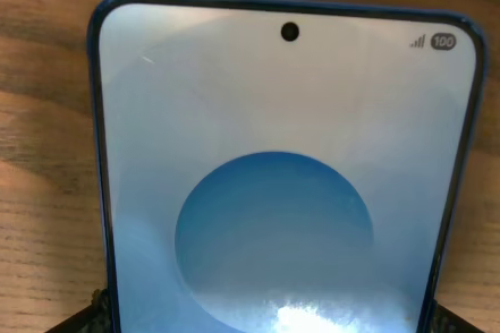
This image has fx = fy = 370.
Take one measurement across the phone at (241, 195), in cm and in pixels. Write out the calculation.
Real span: about 7.8 cm
Edges: (101, 195), (455, 195)
Span in pixels = 455 - 101 = 354 px
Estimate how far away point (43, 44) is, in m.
0.075
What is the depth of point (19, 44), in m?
0.075
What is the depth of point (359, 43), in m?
0.071
